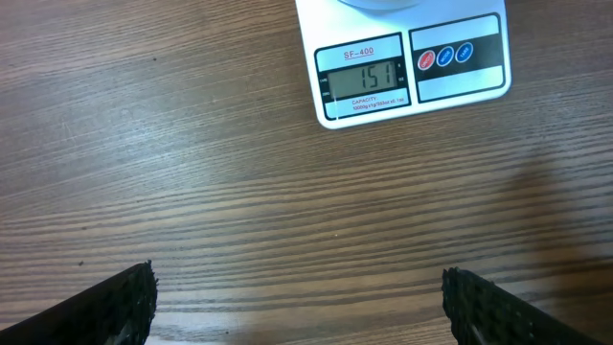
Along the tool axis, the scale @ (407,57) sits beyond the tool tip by 18.1 centimeters.
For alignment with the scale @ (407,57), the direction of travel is right.
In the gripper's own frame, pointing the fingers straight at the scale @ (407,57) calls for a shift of 7.7 centimeters right and 4.8 centimeters up.
